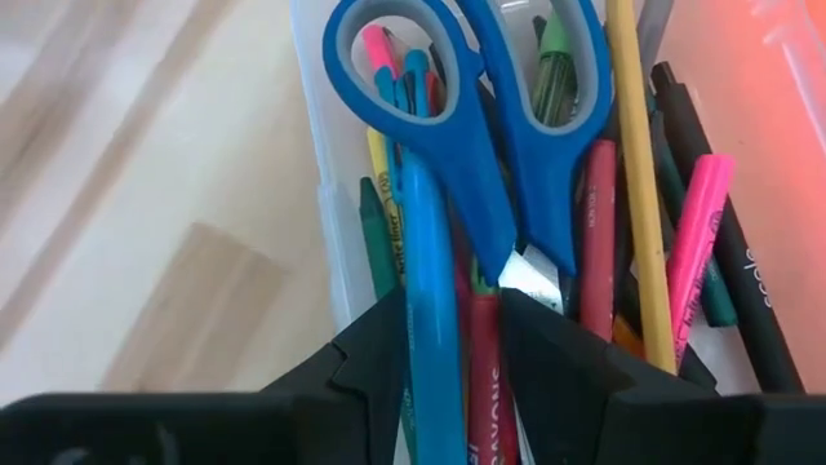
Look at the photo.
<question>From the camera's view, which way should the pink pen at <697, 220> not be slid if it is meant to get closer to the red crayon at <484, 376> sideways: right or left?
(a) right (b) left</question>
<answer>a</answer>
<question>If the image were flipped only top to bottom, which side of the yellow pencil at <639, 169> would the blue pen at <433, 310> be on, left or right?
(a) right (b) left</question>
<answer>b</answer>
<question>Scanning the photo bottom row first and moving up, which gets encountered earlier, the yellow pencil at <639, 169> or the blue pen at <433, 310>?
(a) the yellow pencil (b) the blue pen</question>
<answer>b</answer>
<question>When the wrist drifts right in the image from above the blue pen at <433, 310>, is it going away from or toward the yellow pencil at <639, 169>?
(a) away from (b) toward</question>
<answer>b</answer>
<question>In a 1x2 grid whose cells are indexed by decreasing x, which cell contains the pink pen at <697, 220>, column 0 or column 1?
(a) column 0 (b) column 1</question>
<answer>a</answer>
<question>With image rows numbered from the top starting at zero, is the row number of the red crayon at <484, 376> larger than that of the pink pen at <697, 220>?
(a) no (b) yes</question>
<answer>b</answer>
